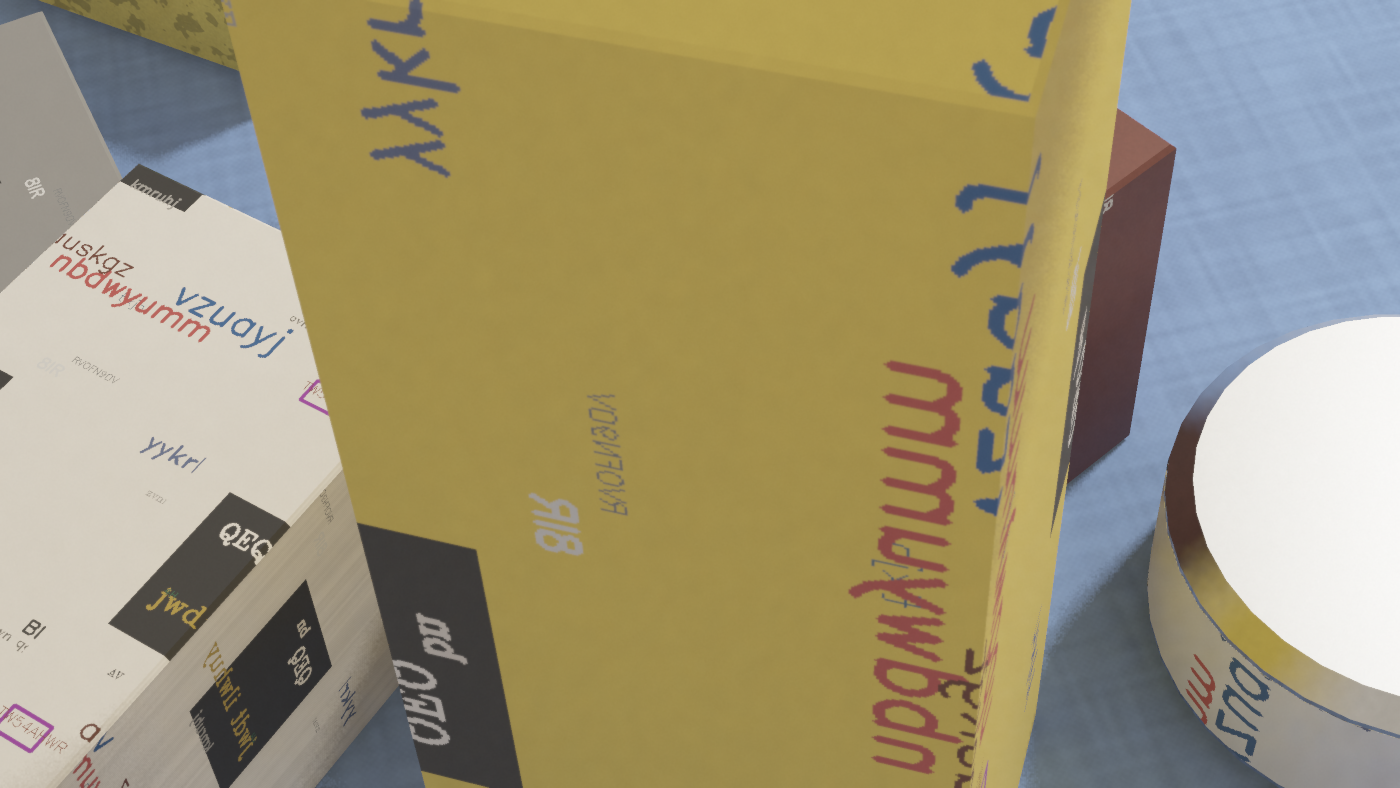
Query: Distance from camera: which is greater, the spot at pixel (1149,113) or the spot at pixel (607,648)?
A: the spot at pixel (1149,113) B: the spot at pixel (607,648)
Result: A
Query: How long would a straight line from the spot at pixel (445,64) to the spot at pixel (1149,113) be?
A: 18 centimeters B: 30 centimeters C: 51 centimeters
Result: B
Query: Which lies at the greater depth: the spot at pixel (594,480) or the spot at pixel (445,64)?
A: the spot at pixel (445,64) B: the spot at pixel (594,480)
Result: B
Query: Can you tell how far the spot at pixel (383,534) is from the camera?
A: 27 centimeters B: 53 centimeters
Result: A
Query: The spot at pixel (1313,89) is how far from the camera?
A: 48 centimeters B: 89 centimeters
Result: A
